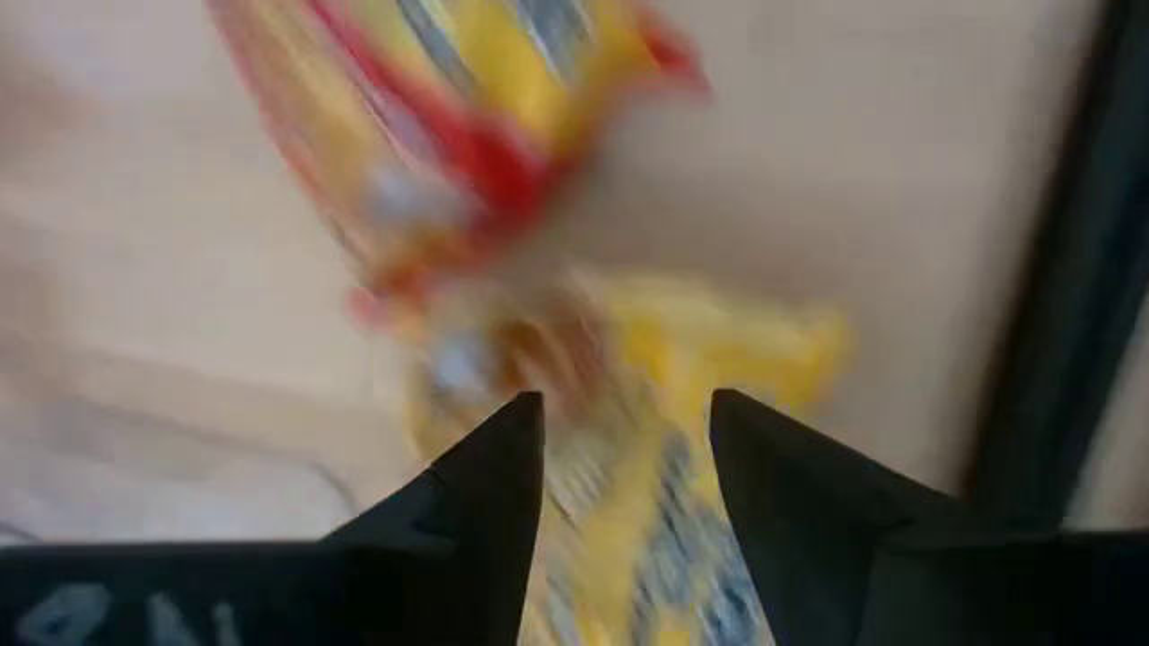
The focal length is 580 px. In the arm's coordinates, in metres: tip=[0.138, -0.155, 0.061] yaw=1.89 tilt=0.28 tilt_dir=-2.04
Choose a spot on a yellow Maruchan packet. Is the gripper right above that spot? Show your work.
Yellow Maruchan packet: at (629, 343)
Where the gripper would land: (653, 343)
Offset right in the picture ≈ -0.008 m
Offset up in the picture ≈ -0.001 m
Picture right, in the arm's axes = (cos(yaw), sin(yaw)) = (cos(1.89), sin(1.89)) = (-0.314, 0.949)
Picture up, in the arm's axes = (-sin(yaw), cos(yaw)) = (-0.949, -0.314)
Move = offset right * picture right + offset up * picture up = -0.008 * (-0.314, 0.949) + (-0.001) * (-0.949, -0.314) = (0.003, -0.007) m
Goal = tip + move = (0.138, -0.155) + (0.003, -0.007) = (0.141, -0.162) m
Length of the move = sqrt(0.003^2 + (-0.007)^2) = 0.008 m
Lined up (within 0.02 m)? 0.008 < 0.02, so yes
